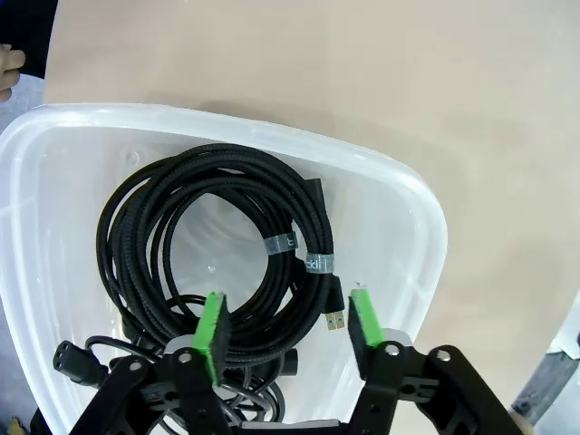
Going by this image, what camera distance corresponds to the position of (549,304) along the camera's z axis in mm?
300

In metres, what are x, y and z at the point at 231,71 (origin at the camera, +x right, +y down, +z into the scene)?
(-0.038, -0.105, 0.204)

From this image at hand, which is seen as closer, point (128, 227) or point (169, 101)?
point (128, 227)

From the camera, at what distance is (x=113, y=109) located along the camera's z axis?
10.4 cm

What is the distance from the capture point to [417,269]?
0.135 m

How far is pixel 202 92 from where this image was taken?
209mm

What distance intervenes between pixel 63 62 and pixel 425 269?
0.280 meters

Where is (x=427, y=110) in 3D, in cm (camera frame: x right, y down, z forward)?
(10.4, -8.6, 22.0)

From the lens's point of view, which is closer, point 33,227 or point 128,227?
point 33,227

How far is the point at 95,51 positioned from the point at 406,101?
233 mm

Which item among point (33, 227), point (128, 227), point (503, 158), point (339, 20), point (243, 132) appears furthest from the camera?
point (503, 158)

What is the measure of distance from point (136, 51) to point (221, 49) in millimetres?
63

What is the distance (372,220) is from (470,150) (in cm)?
10.1

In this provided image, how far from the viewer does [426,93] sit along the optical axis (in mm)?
215

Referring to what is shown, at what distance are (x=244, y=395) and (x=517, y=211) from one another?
0.920 ft

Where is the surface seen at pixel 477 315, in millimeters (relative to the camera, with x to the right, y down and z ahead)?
(196, 94, 293)

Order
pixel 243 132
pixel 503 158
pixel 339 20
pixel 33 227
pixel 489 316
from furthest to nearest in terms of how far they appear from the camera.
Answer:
pixel 489 316 > pixel 503 158 > pixel 339 20 > pixel 33 227 > pixel 243 132

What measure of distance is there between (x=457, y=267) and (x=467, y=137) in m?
0.116

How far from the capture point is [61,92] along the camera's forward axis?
0.647 ft

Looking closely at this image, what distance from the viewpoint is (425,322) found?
0.289m

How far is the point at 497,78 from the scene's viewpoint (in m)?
0.211

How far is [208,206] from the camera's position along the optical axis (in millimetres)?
229

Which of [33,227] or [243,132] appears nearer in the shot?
[243,132]
